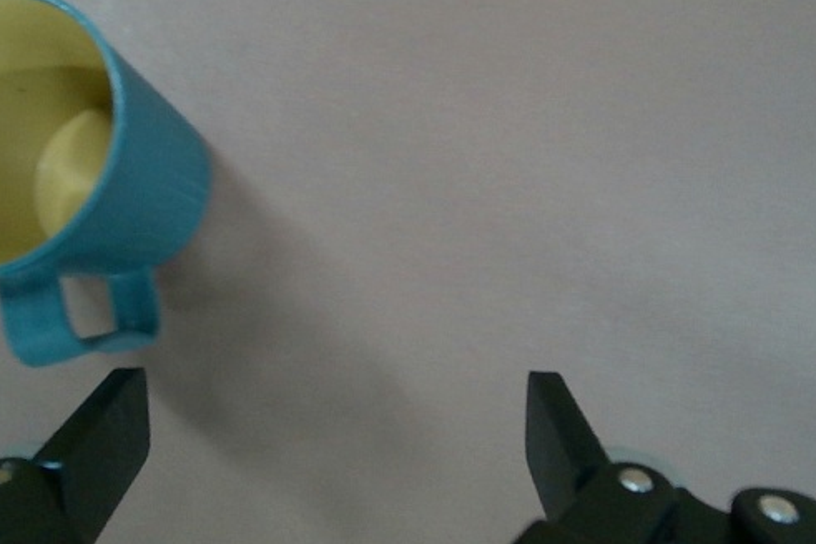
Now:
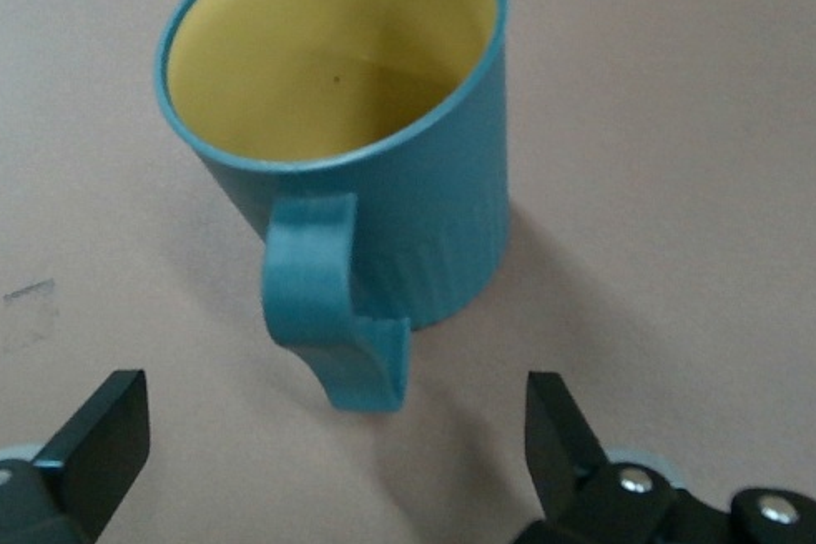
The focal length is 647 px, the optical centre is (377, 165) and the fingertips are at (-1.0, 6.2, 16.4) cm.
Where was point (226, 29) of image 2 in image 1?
out of view
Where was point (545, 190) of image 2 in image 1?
[234, 135]
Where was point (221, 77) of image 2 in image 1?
out of view
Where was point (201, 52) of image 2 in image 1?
out of view
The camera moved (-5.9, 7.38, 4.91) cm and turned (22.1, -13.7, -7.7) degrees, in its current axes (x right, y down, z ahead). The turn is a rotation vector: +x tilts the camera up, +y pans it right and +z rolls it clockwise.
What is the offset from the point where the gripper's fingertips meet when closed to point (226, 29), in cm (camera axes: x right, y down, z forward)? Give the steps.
Same point in image 1: out of view, so can't triangulate
Depth ≈ 16.2 cm
Right of the camera = (x - centre x) * depth / focal length = (226 - 377) * 16.2 / 647 = -3.8 cm
Down from the camera = (y - centre y) * depth / focal length = (29 - 165) * 16.2 / 647 = -3.4 cm
Offset = (right, down, depth) - fingertips = (-3.8, -3.4, 16.2) - (-1.0, 6.2, 16.4) = (-2.8, -9.6, -0.2) cm
Would closing now pinch that exact spot? no
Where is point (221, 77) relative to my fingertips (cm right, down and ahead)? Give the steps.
Same point in image 1: out of view, so can't triangulate
Depth ≈ 16.5 cm
Right of the camera = (x - centre x) * depth / focal length = (221 - 377) * 16.5 / 647 = -4.0 cm
Down from the camera = (y - centre y) * depth / focal length = (77 - 165) * 16.5 / 647 = -2.2 cm
Offset = (right, down, depth) - fingertips = (-4.0, -2.2, 16.5) - (-1.0, 6.2, 16.4) = (-3.0, -8.4, 0.1) cm
Would closing now pinch that exact spot? no
